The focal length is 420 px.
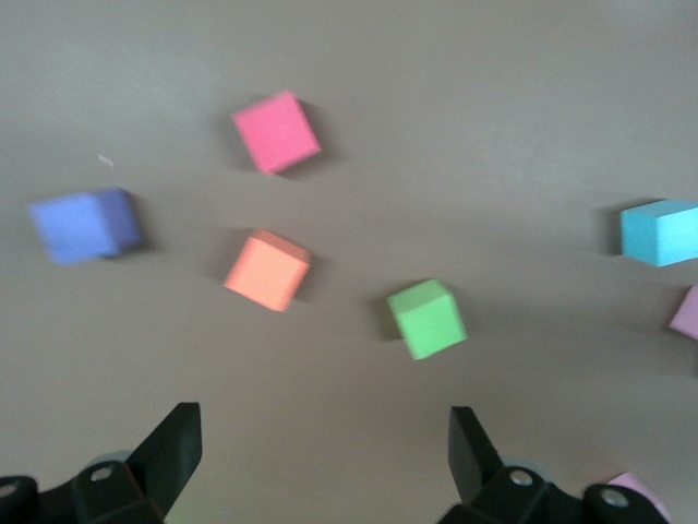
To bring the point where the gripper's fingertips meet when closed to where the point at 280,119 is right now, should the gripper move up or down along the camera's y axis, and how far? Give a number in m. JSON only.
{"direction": "up", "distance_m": 0.199}

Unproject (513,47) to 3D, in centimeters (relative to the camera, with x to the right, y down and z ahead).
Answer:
(17.3, -23.5, 45.0)

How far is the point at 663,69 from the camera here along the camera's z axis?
0.471 metres

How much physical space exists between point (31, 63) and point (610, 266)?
682 millimetres

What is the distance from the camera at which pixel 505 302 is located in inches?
20.77

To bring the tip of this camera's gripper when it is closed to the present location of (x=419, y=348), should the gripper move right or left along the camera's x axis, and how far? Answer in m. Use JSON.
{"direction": "right", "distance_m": 0.085}

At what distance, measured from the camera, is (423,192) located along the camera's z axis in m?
0.483

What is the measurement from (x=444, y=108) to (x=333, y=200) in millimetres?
158

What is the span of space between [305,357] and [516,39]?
431mm

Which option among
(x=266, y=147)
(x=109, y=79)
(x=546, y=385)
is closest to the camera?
(x=266, y=147)

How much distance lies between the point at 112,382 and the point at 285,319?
8.85 inches

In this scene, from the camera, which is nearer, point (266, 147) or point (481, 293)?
point (266, 147)

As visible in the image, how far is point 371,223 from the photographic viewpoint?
487 mm

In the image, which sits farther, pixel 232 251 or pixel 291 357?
pixel 291 357

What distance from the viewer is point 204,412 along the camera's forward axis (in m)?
0.531

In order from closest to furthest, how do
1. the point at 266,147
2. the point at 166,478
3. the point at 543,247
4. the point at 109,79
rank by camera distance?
the point at 166,478 → the point at 266,147 → the point at 109,79 → the point at 543,247

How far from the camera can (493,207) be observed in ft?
1.623

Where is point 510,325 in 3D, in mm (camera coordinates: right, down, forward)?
(202, 75, 536)

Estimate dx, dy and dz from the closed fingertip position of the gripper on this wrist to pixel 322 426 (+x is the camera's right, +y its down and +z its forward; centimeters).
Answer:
(-2.9, 14.6, 38.7)

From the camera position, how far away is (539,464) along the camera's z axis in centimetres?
59.8

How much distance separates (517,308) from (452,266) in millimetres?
104

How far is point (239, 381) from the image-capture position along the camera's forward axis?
52.4 cm

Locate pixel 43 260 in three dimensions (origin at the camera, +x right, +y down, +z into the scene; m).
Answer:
(-0.344, -0.007, 0.465)

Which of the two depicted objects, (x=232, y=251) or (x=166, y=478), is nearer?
(x=166, y=478)

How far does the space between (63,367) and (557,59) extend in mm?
667

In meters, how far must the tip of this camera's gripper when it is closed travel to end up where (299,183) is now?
0.345

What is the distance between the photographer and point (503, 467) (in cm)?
11.4
